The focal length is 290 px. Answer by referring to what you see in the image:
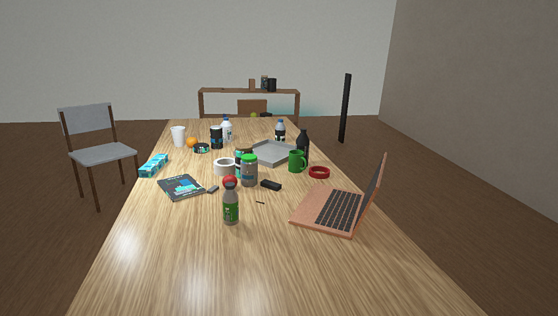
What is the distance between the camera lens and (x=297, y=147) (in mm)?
1347

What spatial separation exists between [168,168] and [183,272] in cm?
69.3

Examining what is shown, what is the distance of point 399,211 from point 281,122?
164.4cm

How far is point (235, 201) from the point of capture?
0.895 meters

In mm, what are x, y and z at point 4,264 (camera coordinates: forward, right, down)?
(1891, -1803, 702)

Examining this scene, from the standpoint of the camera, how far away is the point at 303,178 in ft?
4.158

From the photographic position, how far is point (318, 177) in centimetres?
126.0

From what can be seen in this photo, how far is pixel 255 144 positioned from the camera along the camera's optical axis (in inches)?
63.10

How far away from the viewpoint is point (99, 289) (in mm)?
669

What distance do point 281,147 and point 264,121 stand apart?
0.605 m

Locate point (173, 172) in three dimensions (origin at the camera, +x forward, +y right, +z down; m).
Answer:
(1.283, -0.470, 0.063)

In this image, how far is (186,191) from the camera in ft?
3.603

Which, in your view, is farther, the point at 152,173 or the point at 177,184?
the point at 152,173

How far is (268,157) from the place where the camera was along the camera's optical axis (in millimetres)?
1474

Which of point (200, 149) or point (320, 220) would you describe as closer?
point (320, 220)

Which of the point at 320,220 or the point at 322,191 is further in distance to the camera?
the point at 322,191

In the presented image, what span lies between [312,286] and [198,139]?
4.087 ft

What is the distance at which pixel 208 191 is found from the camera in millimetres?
1105

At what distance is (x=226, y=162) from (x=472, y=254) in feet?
6.514

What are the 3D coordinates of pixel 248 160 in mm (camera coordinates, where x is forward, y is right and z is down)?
(1122, -119, 9)

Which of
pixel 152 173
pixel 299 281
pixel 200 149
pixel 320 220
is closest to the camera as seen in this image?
pixel 299 281

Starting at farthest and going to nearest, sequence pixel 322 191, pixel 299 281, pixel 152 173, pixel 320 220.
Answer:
pixel 152 173
pixel 322 191
pixel 320 220
pixel 299 281

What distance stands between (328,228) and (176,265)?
455 mm
